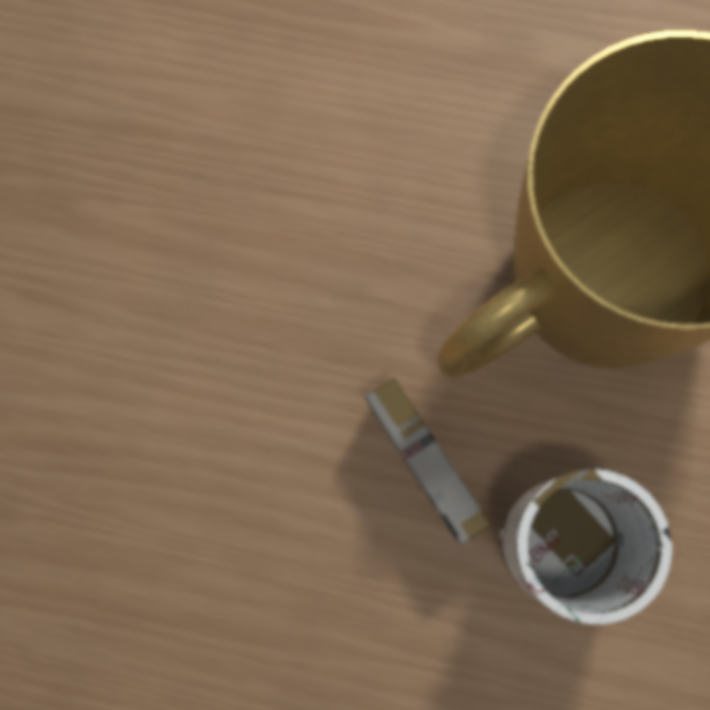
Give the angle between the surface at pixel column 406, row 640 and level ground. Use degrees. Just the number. 0
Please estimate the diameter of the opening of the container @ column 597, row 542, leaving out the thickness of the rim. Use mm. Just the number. 42
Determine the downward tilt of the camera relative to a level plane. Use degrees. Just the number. 79
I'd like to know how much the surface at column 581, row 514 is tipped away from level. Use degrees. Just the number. 0
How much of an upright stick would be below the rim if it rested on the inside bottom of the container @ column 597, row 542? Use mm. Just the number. 70
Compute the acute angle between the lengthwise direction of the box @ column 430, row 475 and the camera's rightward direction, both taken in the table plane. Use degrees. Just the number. 58
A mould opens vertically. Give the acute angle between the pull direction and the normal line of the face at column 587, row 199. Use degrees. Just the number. 0
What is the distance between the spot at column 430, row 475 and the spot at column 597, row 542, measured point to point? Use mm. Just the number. 75
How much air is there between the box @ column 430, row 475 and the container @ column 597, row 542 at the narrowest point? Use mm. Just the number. 6
